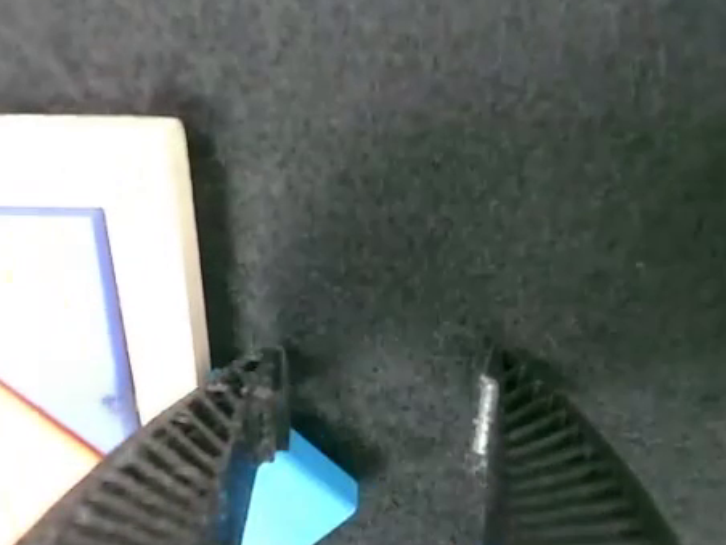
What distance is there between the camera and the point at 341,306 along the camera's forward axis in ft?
0.382

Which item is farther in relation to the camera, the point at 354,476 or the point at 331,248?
the point at 354,476

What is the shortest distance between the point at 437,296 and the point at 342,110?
3.3 centimetres

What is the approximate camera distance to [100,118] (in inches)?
4.01

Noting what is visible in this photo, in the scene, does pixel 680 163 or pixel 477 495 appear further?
pixel 477 495

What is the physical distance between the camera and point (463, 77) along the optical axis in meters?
0.100

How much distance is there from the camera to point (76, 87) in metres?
0.102

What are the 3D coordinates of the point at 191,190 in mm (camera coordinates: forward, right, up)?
(107, -25, 12)

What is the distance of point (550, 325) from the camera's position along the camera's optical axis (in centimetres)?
11.7

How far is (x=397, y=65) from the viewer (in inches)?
3.93

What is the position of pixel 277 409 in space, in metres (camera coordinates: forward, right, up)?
(0.116, -0.014, -0.022)

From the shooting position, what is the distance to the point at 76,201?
102 millimetres

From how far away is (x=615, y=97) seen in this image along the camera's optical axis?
10.1 centimetres

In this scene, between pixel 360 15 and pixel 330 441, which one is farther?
pixel 330 441

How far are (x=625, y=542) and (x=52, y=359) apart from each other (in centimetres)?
8.6

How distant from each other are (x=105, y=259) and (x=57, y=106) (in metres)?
0.023

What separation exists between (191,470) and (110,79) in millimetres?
55

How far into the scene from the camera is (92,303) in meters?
0.109

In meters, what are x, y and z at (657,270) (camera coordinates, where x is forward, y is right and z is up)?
(0.112, 0.045, 0.000)

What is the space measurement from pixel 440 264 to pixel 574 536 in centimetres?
4.3

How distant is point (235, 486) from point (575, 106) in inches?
2.79
